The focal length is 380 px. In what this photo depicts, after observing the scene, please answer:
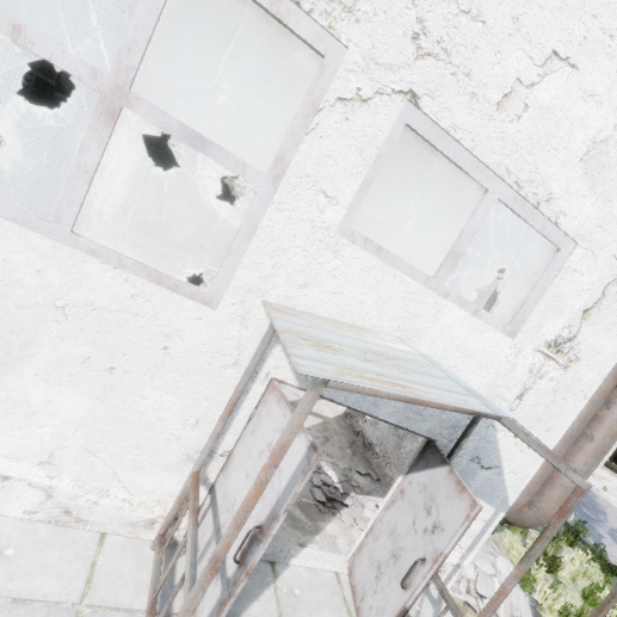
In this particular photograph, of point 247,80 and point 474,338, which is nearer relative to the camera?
point 474,338

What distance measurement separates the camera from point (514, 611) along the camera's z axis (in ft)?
19.3

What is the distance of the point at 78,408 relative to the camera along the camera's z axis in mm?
3569

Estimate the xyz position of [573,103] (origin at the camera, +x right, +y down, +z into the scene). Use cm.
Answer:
(268, -206, 388)

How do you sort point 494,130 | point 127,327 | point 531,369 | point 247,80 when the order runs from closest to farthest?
point 127,327, point 494,130, point 531,369, point 247,80

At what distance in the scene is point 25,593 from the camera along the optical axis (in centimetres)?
316

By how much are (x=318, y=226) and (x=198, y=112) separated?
733 inches

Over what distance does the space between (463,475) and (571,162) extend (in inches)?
159

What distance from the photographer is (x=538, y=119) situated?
3842mm

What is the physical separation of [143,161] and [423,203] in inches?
563

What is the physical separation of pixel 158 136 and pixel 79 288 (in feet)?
60.7

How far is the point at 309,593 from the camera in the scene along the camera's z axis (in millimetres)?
4478

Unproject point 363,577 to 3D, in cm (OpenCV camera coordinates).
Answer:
(70, 343, 464)

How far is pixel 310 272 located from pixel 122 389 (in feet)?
6.86

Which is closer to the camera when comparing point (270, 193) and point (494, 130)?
point (270, 193)

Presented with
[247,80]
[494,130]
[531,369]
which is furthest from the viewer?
[247,80]

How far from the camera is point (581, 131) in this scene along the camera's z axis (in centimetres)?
400

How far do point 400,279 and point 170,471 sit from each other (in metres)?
3.15

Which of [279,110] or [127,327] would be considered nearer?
[127,327]

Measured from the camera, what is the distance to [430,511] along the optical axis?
4146 mm

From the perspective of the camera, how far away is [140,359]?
3579 mm

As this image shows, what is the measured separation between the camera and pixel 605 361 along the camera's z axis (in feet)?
16.7

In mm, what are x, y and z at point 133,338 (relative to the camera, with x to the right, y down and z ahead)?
(-1578, 282, 3508)
